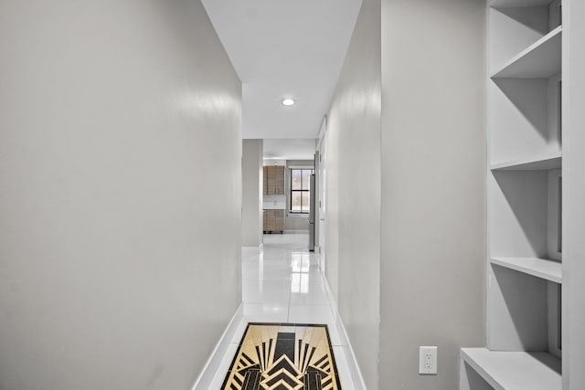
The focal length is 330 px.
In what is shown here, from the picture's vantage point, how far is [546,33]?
155 centimetres

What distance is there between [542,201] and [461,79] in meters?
0.68

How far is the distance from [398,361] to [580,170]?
1.11 metres

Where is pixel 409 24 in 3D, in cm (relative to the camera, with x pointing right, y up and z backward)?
(57, 82, -160)

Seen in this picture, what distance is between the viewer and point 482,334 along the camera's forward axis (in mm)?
1591

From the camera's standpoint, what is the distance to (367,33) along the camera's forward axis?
6.29ft

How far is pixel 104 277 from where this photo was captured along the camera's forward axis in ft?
3.45

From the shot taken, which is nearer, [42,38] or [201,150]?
[42,38]

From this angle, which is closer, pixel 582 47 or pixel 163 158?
pixel 582 47

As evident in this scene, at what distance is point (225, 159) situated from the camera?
106 inches

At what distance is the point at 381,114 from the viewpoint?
5.20 feet

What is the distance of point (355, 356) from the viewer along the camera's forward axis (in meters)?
2.23

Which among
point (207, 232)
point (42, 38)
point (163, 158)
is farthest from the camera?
point (207, 232)

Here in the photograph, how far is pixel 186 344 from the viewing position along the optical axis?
1795 mm

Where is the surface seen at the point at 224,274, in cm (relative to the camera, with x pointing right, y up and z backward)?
(-55, -64, -266)

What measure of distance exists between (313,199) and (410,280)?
6.17m

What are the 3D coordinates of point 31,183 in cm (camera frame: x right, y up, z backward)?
(-62, 3, -79)

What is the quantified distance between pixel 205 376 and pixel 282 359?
0.67m

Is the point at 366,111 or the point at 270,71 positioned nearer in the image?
the point at 366,111

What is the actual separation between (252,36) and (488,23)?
1574 millimetres

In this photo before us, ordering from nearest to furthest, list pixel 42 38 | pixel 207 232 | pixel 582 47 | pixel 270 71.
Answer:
pixel 42 38 → pixel 582 47 → pixel 207 232 → pixel 270 71

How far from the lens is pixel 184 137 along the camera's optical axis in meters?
1.76

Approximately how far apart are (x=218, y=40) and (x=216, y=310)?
6.52 feet
